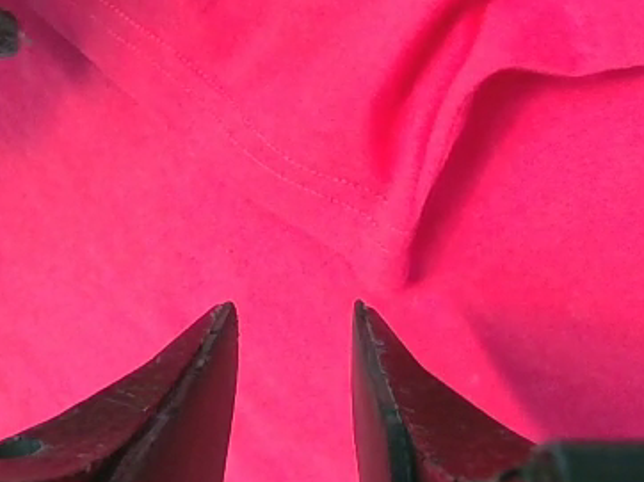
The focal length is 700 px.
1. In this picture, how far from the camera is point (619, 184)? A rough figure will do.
16cm
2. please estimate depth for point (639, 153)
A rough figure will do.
16cm
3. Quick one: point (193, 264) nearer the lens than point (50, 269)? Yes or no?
yes
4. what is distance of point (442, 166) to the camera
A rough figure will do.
17cm
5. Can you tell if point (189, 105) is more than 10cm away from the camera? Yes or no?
yes
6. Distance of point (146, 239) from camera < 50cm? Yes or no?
yes
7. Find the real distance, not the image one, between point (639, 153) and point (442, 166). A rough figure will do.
4cm
